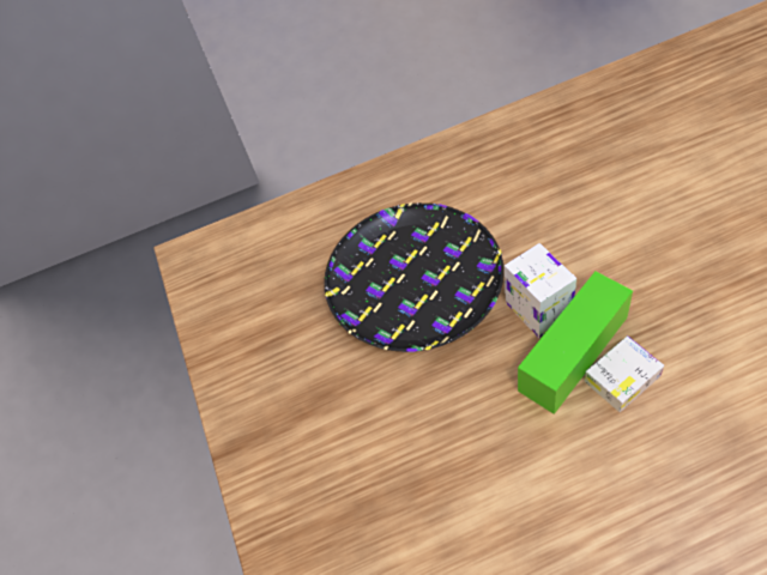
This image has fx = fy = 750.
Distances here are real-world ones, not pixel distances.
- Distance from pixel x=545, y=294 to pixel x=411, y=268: 22.0cm
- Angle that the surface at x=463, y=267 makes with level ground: 0°
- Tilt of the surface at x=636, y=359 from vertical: 90°
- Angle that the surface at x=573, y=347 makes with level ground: 0°
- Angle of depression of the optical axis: 55°
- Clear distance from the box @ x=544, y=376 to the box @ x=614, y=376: 0.5cm
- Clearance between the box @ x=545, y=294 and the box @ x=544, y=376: 0.5cm
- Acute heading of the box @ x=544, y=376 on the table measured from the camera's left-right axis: 50°
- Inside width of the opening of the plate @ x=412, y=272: 24.0cm
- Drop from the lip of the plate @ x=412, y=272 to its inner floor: 1.8cm
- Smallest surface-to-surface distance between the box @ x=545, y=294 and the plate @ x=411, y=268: 0.7cm
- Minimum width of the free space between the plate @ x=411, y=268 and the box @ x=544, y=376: 8.7cm
